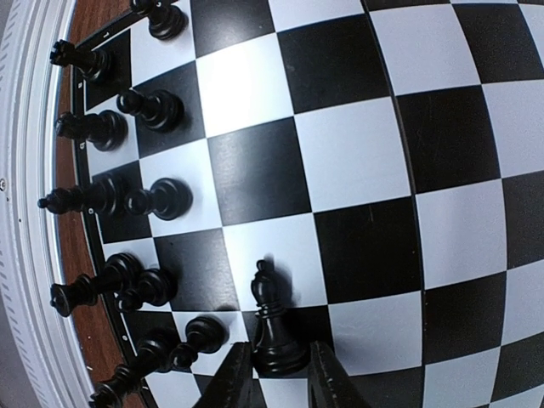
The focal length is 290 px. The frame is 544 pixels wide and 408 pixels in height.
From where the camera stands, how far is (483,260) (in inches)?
3.05

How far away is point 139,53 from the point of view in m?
0.102

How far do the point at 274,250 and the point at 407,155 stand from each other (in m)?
0.053

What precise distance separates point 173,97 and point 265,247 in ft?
0.209

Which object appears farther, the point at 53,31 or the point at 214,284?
the point at 53,31

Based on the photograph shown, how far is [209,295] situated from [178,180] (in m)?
0.044

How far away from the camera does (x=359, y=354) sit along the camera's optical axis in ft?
0.296

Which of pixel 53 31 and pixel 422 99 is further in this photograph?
pixel 53 31

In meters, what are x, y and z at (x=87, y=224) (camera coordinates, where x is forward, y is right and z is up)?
(0.116, -0.089, -0.011)

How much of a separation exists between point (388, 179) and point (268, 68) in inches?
2.10

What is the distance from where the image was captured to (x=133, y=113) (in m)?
0.083

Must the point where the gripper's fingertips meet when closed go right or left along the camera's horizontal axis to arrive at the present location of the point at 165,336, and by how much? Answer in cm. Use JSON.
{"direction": "left", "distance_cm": 5.0}

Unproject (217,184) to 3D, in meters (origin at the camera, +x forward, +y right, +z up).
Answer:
(0.098, -0.020, 0.006)

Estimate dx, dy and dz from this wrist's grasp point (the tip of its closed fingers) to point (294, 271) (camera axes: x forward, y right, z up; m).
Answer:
(0.001, 0.004, 0.032)

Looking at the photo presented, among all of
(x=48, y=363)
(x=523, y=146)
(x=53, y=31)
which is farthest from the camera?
(x=48, y=363)

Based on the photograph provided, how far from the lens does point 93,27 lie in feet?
0.424

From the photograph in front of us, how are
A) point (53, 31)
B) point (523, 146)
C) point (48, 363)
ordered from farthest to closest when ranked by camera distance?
point (48, 363) → point (53, 31) → point (523, 146)

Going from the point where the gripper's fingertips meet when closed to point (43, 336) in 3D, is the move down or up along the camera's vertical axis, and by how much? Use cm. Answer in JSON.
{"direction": "down", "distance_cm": 5.7}

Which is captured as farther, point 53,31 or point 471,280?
point 53,31

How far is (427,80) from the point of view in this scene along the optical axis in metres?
0.078

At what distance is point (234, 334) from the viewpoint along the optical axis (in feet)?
0.332

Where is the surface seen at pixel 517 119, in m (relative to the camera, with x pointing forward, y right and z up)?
(0.071, 0.081, 0.028)

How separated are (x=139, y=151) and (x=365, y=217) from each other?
0.087 m

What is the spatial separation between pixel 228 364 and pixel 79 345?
159mm

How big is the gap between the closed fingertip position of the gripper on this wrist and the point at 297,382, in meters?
0.017

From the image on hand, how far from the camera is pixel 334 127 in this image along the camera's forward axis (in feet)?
0.284

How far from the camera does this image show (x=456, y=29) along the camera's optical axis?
0.073m
